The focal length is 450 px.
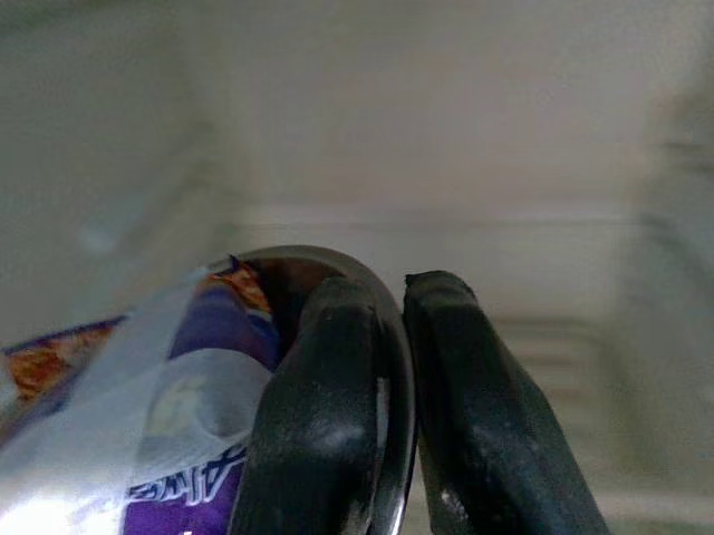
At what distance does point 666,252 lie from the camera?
0.347 metres

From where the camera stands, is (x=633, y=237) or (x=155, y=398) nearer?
(x=155, y=398)

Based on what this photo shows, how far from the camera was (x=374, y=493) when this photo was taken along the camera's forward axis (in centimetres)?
6.3

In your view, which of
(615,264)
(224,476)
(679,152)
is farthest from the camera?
(615,264)

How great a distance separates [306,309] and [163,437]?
3.8 centimetres

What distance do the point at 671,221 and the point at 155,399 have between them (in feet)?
1.245

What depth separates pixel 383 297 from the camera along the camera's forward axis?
10.5cm

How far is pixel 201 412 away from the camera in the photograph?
87mm

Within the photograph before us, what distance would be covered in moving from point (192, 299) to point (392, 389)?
2.59 inches

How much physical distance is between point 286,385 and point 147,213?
279mm

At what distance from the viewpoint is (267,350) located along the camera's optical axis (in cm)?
10.9

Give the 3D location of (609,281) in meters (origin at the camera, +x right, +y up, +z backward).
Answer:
(0.238, -0.018, -0.415)

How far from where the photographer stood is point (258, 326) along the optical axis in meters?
0.116

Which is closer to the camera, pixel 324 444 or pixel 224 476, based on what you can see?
pixel 324 444

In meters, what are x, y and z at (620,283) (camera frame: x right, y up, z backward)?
(0.247, -0.020, -0.413)

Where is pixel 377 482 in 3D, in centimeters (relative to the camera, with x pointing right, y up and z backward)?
(0.3, -3.3, -6.6)

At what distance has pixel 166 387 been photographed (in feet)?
0.306

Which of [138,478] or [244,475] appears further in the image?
[138,478]

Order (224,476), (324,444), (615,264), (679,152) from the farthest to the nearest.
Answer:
(615,264)
(679,152)
(224,476)
(324,444)

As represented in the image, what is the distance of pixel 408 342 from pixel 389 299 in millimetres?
22

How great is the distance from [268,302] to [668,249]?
34.6 centimetres

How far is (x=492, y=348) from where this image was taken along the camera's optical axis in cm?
6.7

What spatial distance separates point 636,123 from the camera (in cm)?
31.5
